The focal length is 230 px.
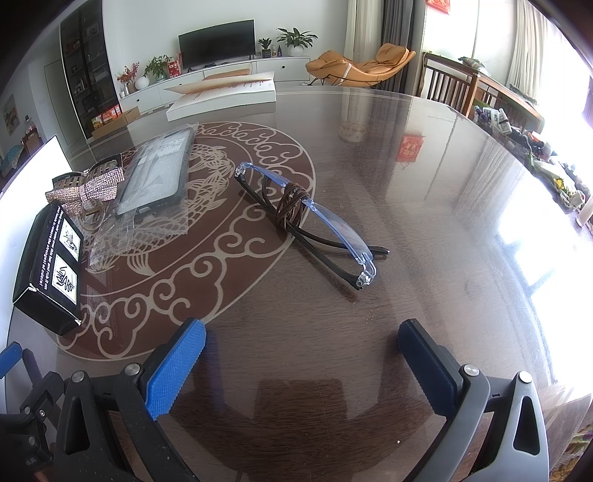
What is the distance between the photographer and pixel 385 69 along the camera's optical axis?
1388 mm

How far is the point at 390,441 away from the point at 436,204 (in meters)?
0.189

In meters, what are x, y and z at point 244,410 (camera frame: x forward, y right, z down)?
(0.091, -0.027, 0.076)

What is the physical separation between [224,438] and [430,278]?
153 mm

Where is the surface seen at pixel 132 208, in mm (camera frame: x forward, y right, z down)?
(161, -150, -41)

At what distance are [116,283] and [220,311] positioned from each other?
0.093 meters

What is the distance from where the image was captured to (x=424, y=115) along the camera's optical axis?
0.345m

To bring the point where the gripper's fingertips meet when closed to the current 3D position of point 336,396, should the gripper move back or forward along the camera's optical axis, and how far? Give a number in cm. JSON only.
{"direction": "back", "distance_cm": 3.4}

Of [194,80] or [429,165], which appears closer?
[429,165]

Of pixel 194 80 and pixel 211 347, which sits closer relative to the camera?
pixel 211 347

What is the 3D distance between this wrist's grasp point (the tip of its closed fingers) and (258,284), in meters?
0.032

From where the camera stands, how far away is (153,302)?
0.402 ft

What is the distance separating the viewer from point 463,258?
0.143 m

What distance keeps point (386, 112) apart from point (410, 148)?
0.143 m

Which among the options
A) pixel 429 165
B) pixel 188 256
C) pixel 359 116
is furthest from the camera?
pixel 359 116

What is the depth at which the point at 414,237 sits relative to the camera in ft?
0.506

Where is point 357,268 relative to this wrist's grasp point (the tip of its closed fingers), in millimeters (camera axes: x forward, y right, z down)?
(9, 35, -28)

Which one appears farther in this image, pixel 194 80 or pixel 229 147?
pixel 194 80

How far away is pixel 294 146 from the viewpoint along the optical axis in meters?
0.229

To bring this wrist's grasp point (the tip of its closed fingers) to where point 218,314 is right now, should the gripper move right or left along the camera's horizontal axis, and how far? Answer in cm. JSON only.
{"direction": "left", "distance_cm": 4.7}

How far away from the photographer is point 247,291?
0.424 ft

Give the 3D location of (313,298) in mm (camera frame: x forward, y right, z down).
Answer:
(127, 7, 25)

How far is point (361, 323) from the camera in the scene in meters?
0.118

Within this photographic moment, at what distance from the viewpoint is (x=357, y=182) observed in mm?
190

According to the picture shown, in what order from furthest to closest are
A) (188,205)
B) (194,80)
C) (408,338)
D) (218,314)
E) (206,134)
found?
(194,80) → (206,134) → (188,205) → (218,314) → (408,338)

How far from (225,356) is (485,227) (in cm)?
23.8

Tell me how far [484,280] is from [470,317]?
0.038 meters
